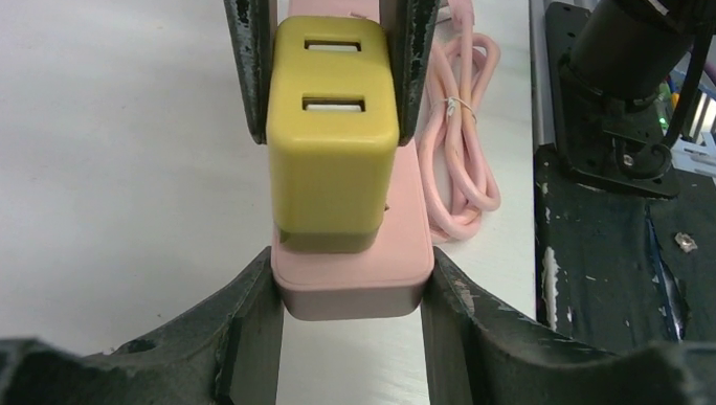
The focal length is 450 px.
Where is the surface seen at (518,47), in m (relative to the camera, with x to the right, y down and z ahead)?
(0.124, -0.119, 0.345)

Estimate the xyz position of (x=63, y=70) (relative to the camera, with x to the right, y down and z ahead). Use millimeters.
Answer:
(-172, -77, 263)

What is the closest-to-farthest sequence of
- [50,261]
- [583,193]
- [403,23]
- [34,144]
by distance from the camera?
[403,23] → [50,261] → [34,144] → [583,193]

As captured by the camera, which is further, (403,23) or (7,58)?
(7,58)

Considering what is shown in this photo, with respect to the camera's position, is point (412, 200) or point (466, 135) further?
point (466, 135)

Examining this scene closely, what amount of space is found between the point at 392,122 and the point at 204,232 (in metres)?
0.15

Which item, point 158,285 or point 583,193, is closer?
point 158,285

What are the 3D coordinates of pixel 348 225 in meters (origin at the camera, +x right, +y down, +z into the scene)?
(-0.002, 0.005, 0.105)

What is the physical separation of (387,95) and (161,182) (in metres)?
0.17

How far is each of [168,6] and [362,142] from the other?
292mm

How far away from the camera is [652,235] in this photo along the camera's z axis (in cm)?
24.6

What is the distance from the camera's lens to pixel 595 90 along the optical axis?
0.968ft

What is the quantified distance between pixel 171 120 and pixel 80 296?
10.7 cm

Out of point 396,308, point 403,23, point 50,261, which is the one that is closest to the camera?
point 403,23

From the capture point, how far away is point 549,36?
1.142 ft

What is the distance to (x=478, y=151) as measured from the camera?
24.6 cm

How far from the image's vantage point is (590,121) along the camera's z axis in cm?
28.7

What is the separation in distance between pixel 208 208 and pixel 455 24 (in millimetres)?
222

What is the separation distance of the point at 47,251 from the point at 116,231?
0.03 meters

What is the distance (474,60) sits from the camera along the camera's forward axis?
0.31 meters

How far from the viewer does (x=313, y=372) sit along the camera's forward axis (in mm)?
182

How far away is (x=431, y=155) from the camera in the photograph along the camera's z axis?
0.24 metres

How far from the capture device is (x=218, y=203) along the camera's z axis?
0.22m
